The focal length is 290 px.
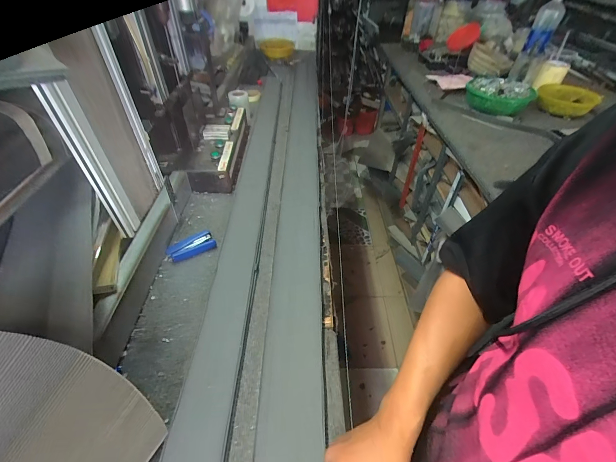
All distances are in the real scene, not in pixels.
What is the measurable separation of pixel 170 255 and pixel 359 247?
139.5 cm

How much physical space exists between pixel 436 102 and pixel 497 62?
405 millimetres

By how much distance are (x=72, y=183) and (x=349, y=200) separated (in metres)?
1.917

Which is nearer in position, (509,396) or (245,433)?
(509,396)

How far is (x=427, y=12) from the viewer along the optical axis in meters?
1.456

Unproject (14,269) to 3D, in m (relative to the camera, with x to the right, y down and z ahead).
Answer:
(-0.385, 0.050, 0.379)

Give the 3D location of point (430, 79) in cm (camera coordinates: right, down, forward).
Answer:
(52.1, -64.0, 122.4)

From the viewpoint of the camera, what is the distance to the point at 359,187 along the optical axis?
2.327 m

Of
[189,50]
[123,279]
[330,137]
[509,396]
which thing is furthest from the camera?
[330,137]

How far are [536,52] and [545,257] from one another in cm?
130.3

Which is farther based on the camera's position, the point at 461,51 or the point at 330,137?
the point at 330,137

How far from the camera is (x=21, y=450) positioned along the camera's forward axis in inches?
11.84

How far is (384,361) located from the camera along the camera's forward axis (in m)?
1.416

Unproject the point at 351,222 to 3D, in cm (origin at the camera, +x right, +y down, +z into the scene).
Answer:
(30.9, -6.2, 203.3)

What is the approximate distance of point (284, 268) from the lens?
2.326ft

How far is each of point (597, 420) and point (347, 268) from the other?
161.8 cm

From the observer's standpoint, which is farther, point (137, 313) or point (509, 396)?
point (137, 313)

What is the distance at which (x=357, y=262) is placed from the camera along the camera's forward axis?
182.9 centimetres

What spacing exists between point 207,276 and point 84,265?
23.1 centimetres

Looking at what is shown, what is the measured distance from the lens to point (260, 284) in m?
0.644

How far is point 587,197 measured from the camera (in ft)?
0.697

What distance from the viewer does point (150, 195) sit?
0.728m

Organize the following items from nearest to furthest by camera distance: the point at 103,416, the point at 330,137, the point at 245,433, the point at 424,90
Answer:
1. the point at 103,416
2. the point at 245,433
3. the point at 424,90
4. the point at 330,137
